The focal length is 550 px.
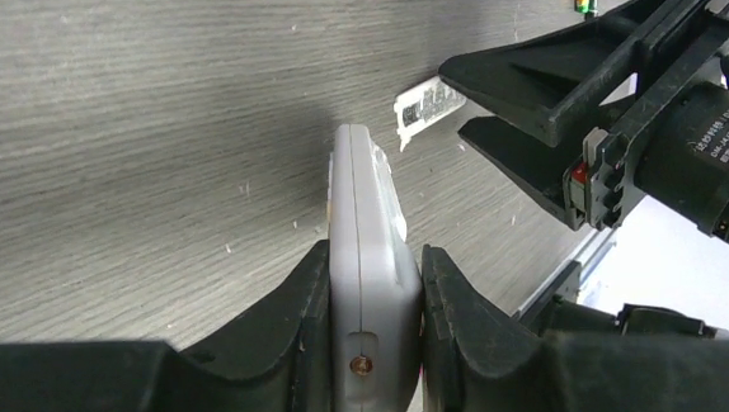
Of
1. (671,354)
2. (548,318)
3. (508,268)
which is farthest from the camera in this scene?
(548,318)

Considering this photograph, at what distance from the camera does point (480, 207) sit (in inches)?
14.82

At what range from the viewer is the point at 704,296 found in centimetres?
72.8

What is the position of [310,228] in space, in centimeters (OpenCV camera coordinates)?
(-2.3, 1.0, 23.8)

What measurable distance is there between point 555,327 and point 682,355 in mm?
517

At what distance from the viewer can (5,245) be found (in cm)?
14.3

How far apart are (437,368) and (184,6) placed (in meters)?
0.135

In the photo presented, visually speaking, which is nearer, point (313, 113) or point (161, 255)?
point (161, 255)

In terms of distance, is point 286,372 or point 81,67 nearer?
point 286,372

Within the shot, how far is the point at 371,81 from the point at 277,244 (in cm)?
8.6

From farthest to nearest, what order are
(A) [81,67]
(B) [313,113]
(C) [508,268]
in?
(C) [508,268] → (B) [313,113] → (A) [81,67]

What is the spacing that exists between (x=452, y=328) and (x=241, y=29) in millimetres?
139

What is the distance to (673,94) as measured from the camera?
0.218 metres

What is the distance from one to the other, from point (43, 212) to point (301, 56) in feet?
0.348

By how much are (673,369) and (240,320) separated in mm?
73

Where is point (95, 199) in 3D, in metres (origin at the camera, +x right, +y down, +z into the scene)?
(-0.077, -0.002, 0.159)

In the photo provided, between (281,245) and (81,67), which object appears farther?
(281,245)

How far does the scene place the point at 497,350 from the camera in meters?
0.076

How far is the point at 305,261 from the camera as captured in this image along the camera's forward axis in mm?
128

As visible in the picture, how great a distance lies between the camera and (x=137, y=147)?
16.6 cm

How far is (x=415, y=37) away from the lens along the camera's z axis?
271 millimetres

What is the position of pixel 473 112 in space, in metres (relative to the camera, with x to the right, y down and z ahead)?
(0.067, -0.058, 0.335)

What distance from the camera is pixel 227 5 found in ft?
0.591
